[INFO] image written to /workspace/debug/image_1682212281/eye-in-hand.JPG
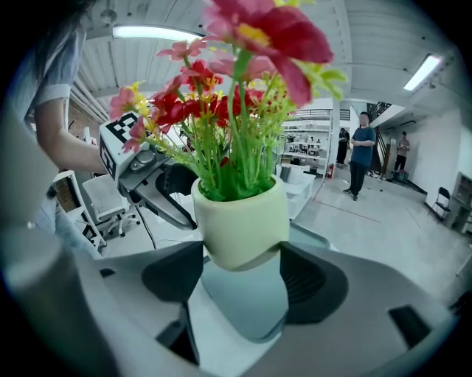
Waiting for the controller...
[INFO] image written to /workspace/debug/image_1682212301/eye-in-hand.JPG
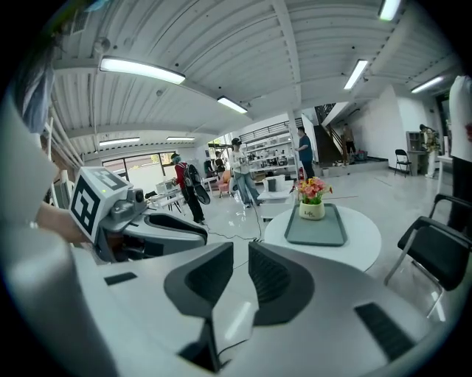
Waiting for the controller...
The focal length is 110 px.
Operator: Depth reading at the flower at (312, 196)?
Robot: Approximately 16.8 inches.
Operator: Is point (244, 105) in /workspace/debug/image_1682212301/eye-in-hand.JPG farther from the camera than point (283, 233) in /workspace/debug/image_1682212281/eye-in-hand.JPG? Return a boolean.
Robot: True
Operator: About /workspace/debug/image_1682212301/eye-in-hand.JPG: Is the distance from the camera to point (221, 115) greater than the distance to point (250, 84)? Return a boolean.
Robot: True
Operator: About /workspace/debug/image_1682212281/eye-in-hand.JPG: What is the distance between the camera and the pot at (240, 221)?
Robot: Approximately 2.7 inches.
